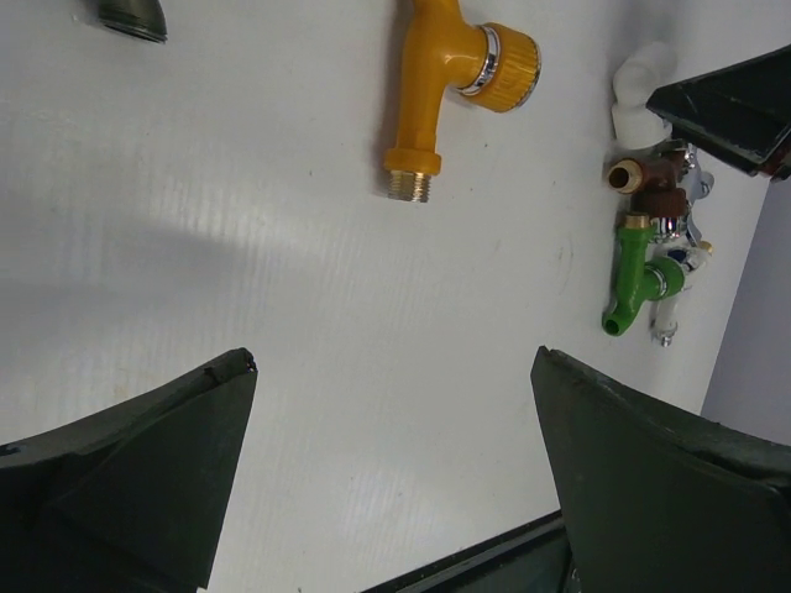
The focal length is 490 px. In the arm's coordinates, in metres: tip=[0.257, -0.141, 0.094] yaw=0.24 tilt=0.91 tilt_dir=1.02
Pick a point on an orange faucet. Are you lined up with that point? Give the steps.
Orange faucet: pixel (490, 61)
Where the gripper would land if lowered straight down: (264, 301)
Error right in the image: about 0.104 m
Error up in the image: about 0.101 m
Image right, in the arm's axes = (cos(yaw), sin(yaw)) = (cos(0.24), sin(0.24)) = (0.971, 0.238)
Image up, in the arm's axes = (-sin(yaw), cos(yaw)) = (-0.238, 0.971)
Move = error right * image right + error up * image up = 0.104 * (0.971, 0.238) + 0.101 * (-0.238, 0.971) = (0.077, 0.123) m
Target = tip + move = (0.257, -0.141) + (0.077, 0.123) = (0.334, -0.018) m
Distance to move = sqrt(0.077^2 + 0.123^2) = 0.145 m
Lined up (within 0.02 m)? 0.145 >= 0.02, so no
